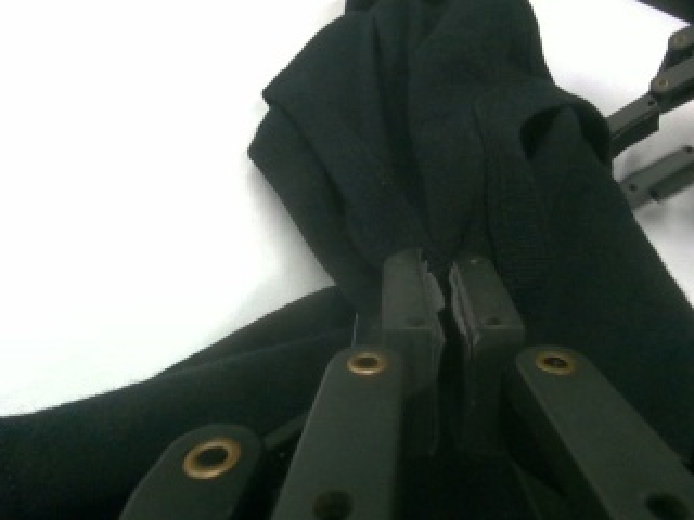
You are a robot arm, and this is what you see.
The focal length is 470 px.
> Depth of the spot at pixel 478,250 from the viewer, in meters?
0.120 meters.
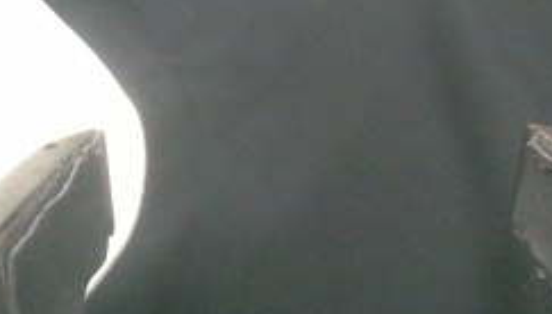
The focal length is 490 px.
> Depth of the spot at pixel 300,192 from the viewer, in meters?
0.149 meters.
